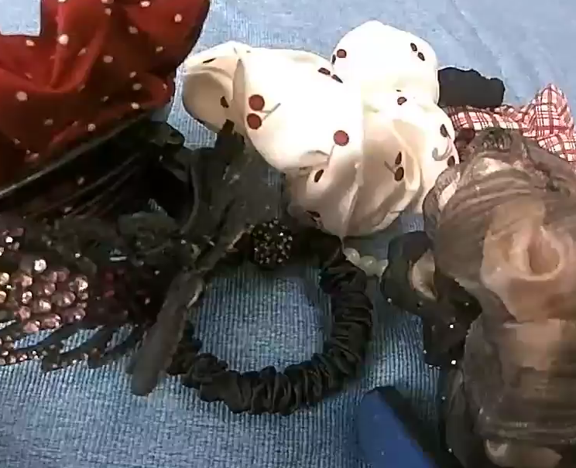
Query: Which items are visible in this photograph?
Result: Several scrunchies, a sparkly beaded accessory, a dark blue object and blue fabric
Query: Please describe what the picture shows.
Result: The picture shows a close view of assorted scrunchies and hair accessories, some patterned and some dark, gathered together on a textured surface.
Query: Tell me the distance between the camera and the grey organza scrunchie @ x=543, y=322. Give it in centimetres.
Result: 6.6 centimeters
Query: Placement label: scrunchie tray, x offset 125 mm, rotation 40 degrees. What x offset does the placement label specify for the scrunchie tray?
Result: The label specifies an x offset of 125 mm.
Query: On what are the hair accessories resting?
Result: On a blue fabric surface
